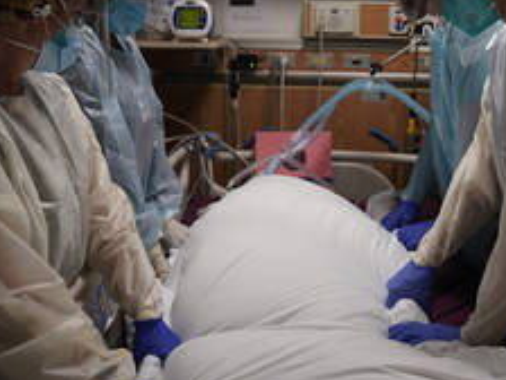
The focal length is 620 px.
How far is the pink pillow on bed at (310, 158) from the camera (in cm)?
248.0
